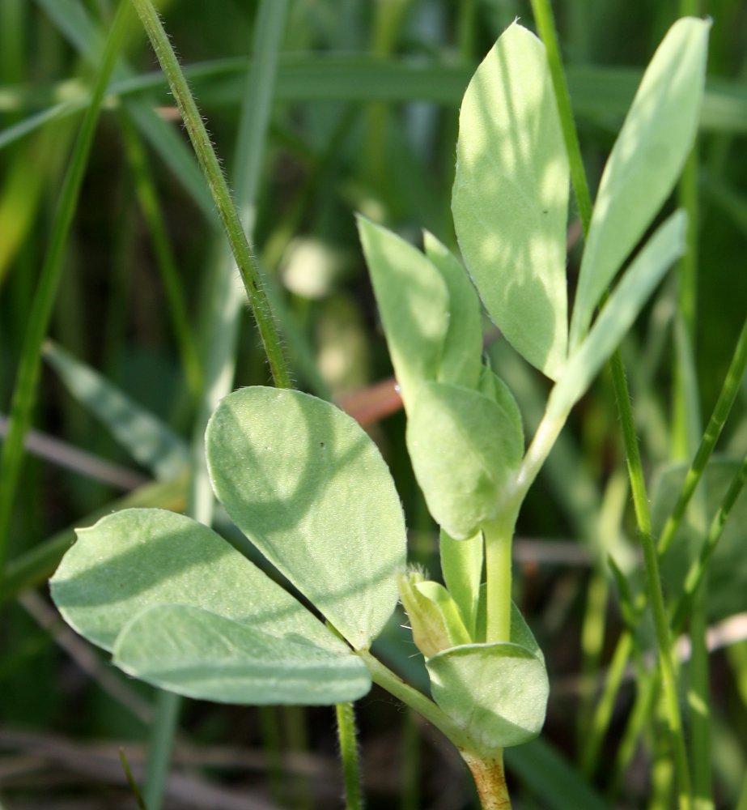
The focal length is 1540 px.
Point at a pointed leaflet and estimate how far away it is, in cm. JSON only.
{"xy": [515, 198], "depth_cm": 8.1}
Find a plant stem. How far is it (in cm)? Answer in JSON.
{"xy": [498, 578], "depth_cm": 8.0}
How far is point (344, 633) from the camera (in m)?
0.083
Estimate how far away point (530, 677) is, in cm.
7.9
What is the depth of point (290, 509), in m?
0.083
